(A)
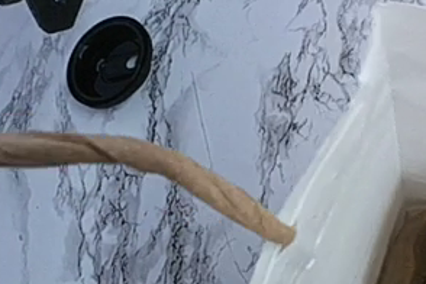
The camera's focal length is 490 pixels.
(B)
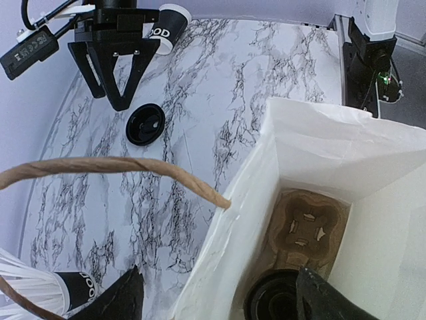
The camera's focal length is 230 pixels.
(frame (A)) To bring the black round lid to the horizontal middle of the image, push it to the right.
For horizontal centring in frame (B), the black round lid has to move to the right.
